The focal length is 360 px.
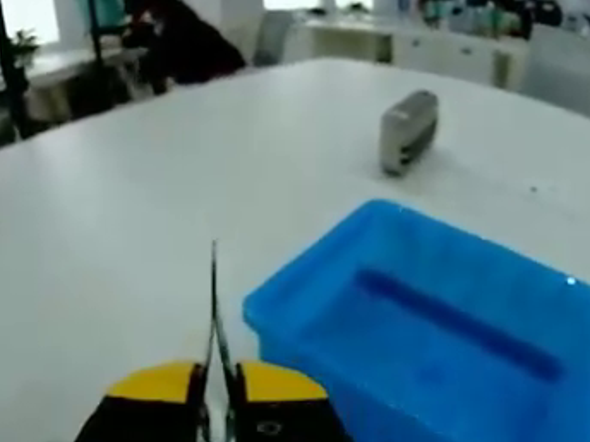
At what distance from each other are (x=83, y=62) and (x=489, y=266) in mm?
2019

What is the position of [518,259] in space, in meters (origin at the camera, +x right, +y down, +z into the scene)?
(0.130, 0.025, 0.180)

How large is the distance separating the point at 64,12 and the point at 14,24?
581 millimetres

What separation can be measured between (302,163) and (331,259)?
0.714 ft

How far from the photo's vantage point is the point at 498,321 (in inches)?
7.70

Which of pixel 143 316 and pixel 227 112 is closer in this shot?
pixel 143 316

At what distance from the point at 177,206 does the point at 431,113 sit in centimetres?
29.7

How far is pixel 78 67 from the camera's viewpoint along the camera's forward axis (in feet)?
5.078

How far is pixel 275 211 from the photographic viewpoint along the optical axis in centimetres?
31.9

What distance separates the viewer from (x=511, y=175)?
0.383 metres

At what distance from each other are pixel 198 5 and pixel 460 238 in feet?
13.075

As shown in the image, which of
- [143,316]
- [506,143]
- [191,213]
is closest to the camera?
[143,316]

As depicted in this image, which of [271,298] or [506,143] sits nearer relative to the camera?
[271,298]

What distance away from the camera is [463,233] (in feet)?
0.652

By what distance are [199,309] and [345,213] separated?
155 millimetres

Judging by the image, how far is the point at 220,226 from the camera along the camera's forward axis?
0.974ft

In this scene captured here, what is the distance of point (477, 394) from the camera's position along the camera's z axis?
0.543 feet

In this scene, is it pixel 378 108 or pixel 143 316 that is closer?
pixel 143 316

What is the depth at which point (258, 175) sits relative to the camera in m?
0.377

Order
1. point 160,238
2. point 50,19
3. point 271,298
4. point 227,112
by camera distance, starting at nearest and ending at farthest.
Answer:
point 271,298 → point 160,238 → point 227,112 → point 50,19

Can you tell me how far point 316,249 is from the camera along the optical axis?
19.4cm

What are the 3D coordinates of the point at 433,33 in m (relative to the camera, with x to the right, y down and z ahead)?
(1.042, -1.257, 2.191)

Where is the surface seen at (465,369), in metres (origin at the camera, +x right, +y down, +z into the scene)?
(0.101, 0.085, 0.180)
